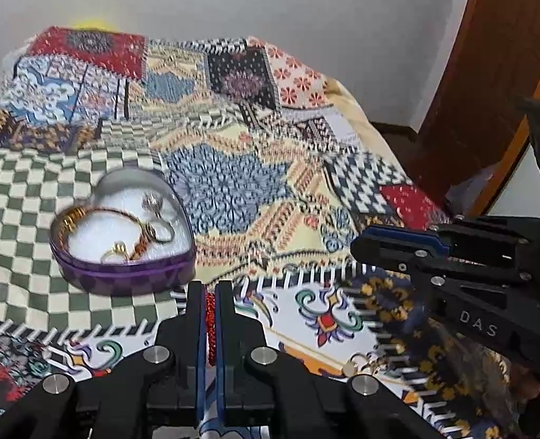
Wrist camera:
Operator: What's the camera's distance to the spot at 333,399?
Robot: About 69mm.
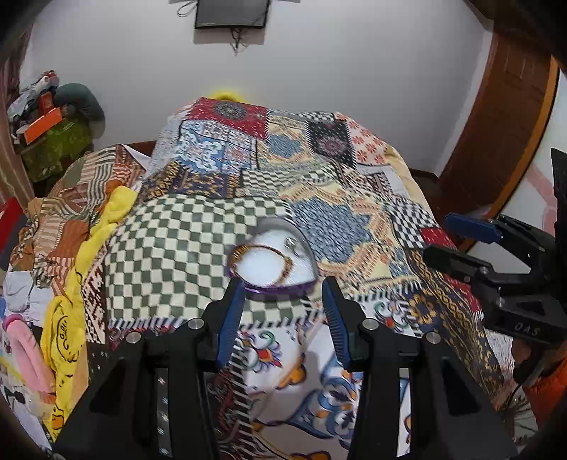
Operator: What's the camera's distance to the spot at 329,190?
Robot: About 389mm.
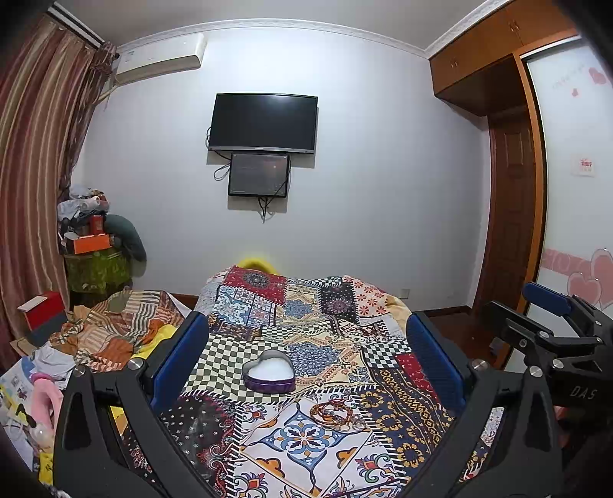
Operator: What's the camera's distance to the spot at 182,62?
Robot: About 1210mm.
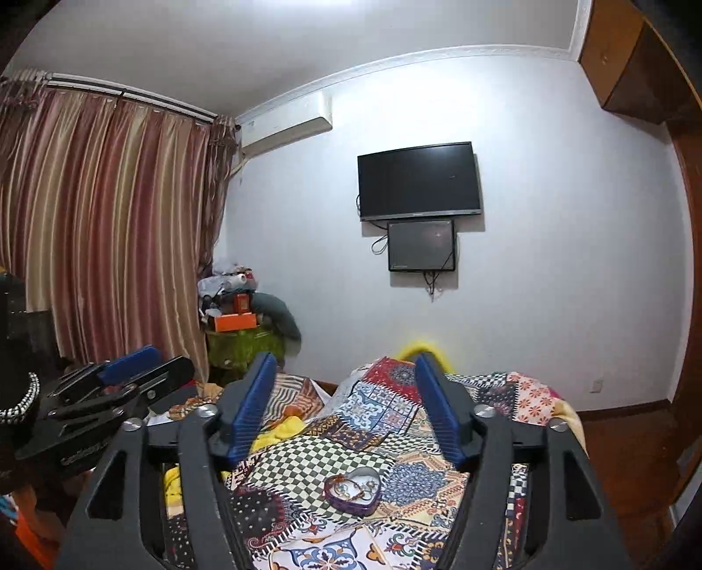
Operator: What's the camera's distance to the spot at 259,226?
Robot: About 2105mm.
